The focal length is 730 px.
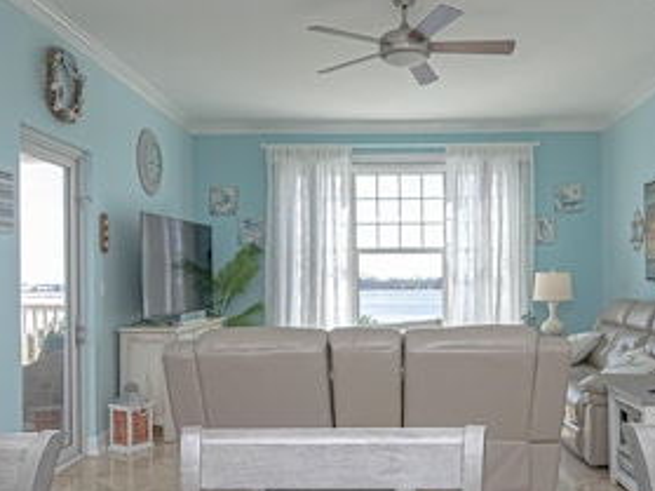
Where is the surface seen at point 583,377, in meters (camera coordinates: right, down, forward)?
(1.70, 0.88, 4.72)

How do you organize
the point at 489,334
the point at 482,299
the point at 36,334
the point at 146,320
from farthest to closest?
the point at 482,299 → the point at 146,320 → the point at 36,334 → the point at 489,334

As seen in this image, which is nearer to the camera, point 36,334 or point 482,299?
point 36,334

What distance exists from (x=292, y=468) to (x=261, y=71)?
483 cm

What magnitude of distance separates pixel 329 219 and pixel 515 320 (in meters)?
2.06

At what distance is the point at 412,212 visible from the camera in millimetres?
7385

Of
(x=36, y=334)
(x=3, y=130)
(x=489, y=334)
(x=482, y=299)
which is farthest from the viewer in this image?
(x=482, y=299)

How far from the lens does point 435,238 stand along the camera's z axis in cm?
734

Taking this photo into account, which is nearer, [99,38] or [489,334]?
[489,334]

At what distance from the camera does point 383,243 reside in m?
7.40

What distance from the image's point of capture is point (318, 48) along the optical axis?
4.90 m

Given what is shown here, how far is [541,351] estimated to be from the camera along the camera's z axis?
2.97 m

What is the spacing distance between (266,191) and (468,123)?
6.87 ft

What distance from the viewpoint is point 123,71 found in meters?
5.42

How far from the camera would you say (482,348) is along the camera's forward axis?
298 centimetres

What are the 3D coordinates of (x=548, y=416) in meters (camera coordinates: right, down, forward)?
(0.97, 0.75, 3.10)

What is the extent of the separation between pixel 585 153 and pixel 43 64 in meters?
5.06

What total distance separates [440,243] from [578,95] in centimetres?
198

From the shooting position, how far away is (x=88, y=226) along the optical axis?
4881mm

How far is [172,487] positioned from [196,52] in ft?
9.31

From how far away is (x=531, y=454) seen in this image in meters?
3.16

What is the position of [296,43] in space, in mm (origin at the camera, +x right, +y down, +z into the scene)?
(-184, -1289, 4819)

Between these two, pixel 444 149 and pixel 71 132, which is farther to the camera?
pixel 444 149
